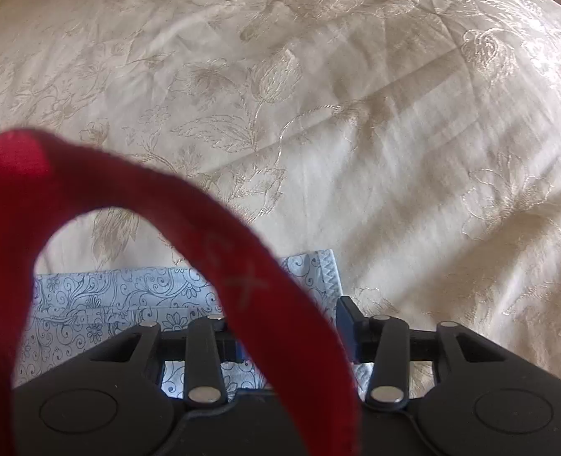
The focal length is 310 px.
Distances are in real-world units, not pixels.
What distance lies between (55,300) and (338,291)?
0.724ft

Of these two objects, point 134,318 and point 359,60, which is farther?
point 359,60

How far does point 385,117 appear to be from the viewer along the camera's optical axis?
0.208 m

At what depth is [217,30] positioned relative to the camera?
0.317 metres

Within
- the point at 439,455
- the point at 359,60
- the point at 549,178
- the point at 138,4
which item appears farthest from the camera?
the point at 138,4

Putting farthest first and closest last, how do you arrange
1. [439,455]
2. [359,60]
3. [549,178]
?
[359,60], [549,178], [439,455]

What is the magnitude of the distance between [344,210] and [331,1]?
26.7cm

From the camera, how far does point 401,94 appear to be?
207 millimetres

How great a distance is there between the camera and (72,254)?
21.5 cm

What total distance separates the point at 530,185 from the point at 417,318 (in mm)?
130

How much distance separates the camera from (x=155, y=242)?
21.2 centimetres

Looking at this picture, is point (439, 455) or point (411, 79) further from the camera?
point (411, 79)

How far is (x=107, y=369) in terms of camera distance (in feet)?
0.195

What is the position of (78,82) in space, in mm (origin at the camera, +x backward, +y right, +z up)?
(-308, -264, 189)

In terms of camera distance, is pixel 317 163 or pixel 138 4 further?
pixel 138 4

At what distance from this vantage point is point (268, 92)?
249mm

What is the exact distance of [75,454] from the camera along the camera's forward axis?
0.109 feet

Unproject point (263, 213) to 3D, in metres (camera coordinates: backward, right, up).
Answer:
(-0.214, -0.012, 0.010)

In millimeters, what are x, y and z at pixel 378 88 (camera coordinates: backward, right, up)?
(-216, 75, 109)

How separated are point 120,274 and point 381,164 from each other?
8.02 inches

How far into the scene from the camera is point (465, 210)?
0.183 meters

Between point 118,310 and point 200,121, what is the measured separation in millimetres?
166
